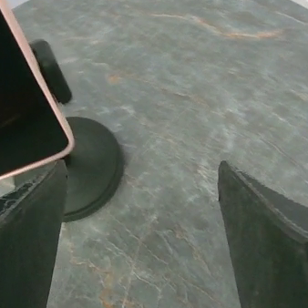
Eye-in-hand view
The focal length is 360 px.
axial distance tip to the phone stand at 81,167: 11.3 centimetres
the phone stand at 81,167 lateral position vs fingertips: 6.2 centimetres to the left
